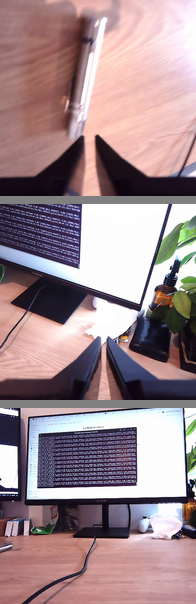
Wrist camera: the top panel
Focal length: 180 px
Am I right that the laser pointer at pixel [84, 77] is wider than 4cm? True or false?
false
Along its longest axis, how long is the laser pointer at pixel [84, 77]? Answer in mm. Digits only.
118
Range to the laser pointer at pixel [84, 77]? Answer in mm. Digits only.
162
